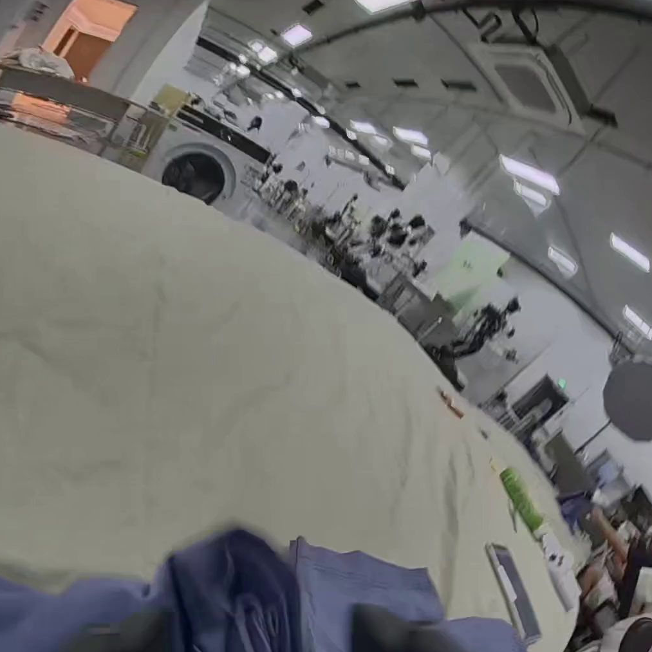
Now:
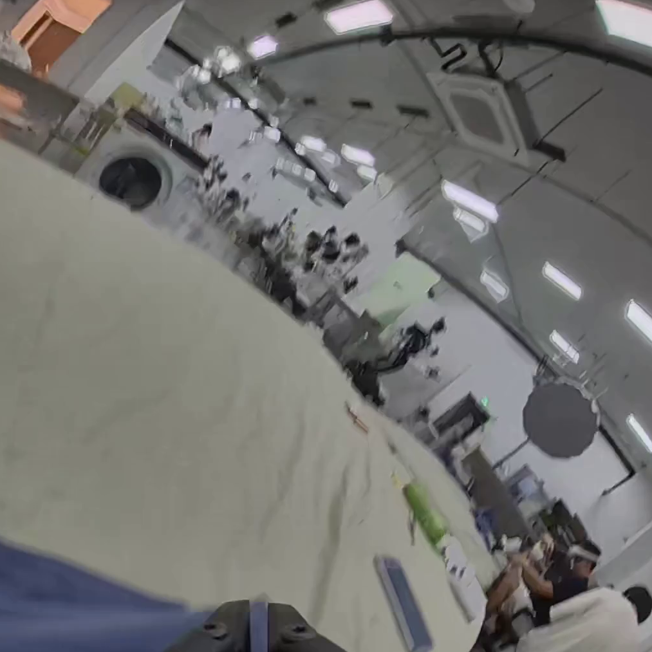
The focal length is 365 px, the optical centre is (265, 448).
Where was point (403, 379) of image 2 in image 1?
[480, 363]
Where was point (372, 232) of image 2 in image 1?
[436, 212]
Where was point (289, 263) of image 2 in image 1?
[356, 250]
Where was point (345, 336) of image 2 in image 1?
[419, 321]
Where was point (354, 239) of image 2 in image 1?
[419, 221]
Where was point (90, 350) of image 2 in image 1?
[208, 340]
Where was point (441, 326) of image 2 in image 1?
[515, 306]
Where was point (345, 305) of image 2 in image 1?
[417, 289]
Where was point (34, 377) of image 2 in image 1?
[160, 368]
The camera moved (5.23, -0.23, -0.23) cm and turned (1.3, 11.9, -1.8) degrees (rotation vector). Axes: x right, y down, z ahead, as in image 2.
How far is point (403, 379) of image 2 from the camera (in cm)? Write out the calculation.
Match in image 1: (480, 363)
Lens distortion: too large to triangulate
Depth ≈ 477.3 cm
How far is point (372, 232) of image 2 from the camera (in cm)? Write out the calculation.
Match in image 1: (436, 212)
Lens distortion: too large to triangulate
Depth ≈ 645.3 cm
